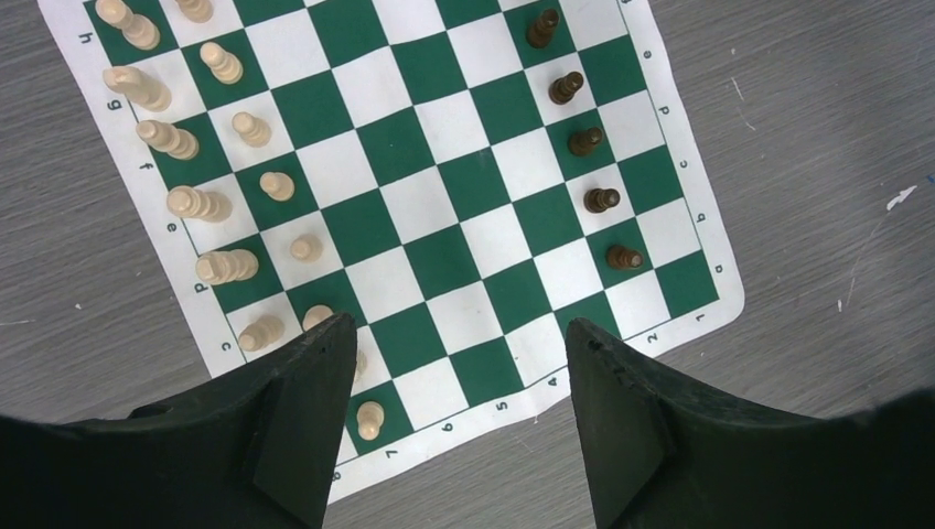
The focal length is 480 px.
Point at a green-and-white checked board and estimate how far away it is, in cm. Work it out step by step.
Pixel: (394, 87)
Edges: (162, 261), (663, 47)
Span in the image = √((663 − 162)² + (261 − 47)²) = 545 px
Physical span ≈ 33.3 cm
Distance from the camera = focal length × physical span ÷ span in the image = 480 × 33.3 ÷ 545 = 29.3 cm
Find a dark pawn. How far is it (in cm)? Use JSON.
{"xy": [569, 83], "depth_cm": 27.4}
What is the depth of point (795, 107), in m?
0.324
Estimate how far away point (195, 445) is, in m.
0.062
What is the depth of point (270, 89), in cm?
27.3
